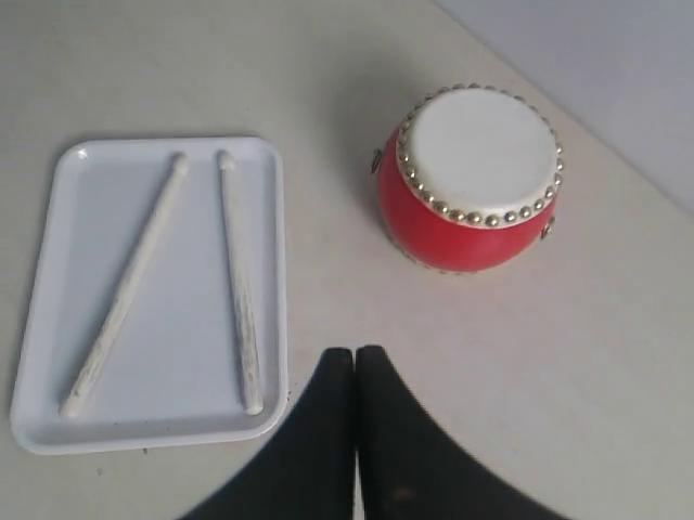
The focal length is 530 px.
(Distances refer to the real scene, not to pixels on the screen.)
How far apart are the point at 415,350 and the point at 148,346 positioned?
209 millimetres

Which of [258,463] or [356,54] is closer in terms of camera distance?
[258,463]

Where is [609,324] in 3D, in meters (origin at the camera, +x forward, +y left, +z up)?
(0.452, -0.222, -0.072)

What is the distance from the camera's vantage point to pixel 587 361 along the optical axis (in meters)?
0.437

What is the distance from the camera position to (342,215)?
477mm

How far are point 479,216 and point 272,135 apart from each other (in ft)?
0.754

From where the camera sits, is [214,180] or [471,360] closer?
[471,360]

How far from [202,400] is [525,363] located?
25.4 centimetres

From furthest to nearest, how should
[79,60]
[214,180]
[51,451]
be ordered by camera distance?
[79,60] > [214,180] > [51,451]

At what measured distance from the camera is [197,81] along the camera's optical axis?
0.529 m

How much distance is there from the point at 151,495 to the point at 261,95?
358mm

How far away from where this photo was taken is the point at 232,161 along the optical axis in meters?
0.487

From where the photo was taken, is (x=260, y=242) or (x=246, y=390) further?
(x=260, y=242)

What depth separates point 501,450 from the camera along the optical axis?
40.2cm

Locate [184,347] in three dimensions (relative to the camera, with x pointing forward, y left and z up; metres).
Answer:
(0.416, 0.124, -0.084)

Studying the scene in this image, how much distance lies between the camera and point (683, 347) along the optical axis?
0.448 meters

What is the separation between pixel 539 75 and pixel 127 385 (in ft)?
1.565

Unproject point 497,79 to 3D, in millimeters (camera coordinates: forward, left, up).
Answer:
(557, -158, 165)

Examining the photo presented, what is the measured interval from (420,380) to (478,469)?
0.359 metres

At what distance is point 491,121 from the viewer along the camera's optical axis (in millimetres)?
393

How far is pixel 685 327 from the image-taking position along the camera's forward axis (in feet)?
1.498

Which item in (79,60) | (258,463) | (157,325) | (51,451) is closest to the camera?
(258,463)

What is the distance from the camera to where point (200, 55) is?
1.782 feet
